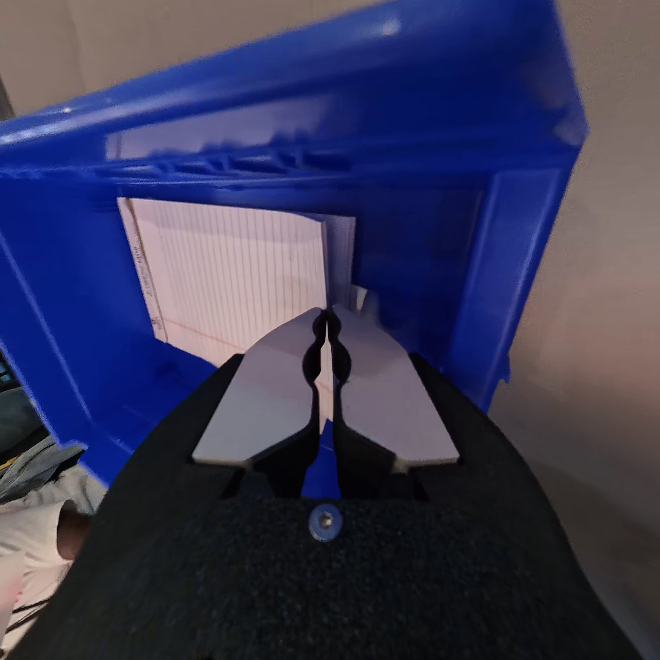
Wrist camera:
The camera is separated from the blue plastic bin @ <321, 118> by 4.6 cm.
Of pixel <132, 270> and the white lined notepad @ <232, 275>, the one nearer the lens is the white lined notepad @ <232, 275>.
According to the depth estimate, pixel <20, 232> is 18.3 cm from the camera.
